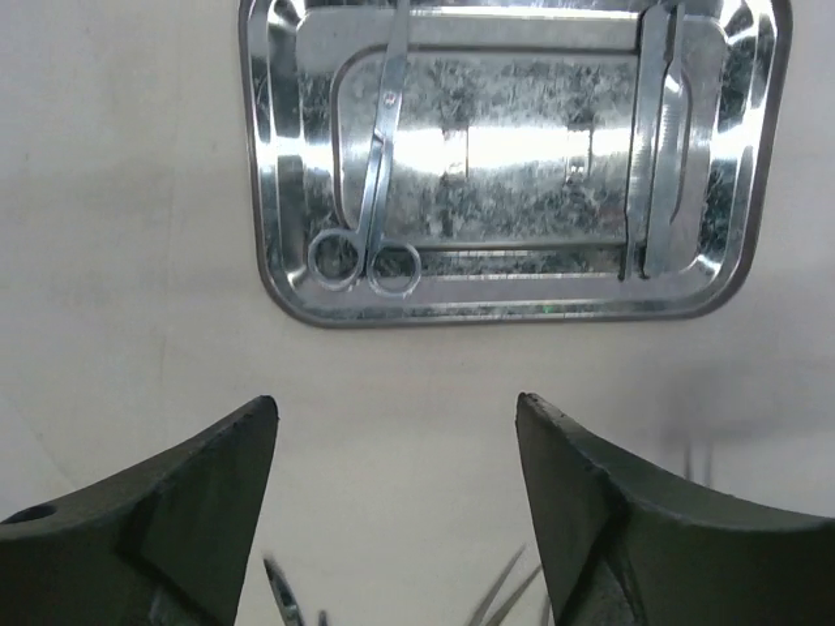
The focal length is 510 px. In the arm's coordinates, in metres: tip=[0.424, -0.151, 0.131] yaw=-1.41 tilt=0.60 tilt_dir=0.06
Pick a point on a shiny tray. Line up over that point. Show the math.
Shiny tray: pixel (583, 140)
Where the gripper would land: (390, 312)
Gap right in the picture ≈ 0.094 m
Gap up in the picture ≈ 0.085 m
Picture right, in the arm's axes = (cos(yaw), sin(yaw)) = (cos(-1.41), sin(-1.41)) = (0.160, -0.987)
Picture up, in the arm's axes = (-sin(yaw), cos(yaw)) = (0.987, 0.160)
Move = gap right · picture right + gap up · picture up = 0.094 · (0.160, -0.987) + 0.085 · (0.987, 0.160) = (0.099, -0.079) m
Target = tip + move = (0.424, -0.151) + (0.099, -0.079) = (0.523, -0.230) m
Distance to move = √(0.099² + (-0.079)²) = 0.127 m
Lined up to begin with (within 0.02 m)? 0.127 ≥ 0.02, so no
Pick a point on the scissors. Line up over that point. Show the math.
Scissors: pixel (367, 240)
Where the gripper would land: (390, 312)
Gap right in the picture ≈ -0.011 m
Gap up in the picture ≈ 0.036 m
Picture right, in the arm's axes = (cos(yaw), sin(yaw)) = (cos(-1.41), sin(-1.41)) = (0.160, -0.987)
Picture up, in the arm's axes = (-sin(yaw), cos(yaw)) = (0.987, 0.160)
Move = gap right · picture right + gap up · picture up = -0.011 · (0.160, -0.987) + 0.036 · (0.987, 0.160) = (0.034, 0.017) m
Target = tip + move = (0.424, -0.151) + (0.034, 0.017) = (0.458, -0.134) m
Distance to move = √(0.034² + 0.017²) = 0.038 m
Lined up to begin with (within 0.02 m)? 0.038 ≥ 0.02, so no
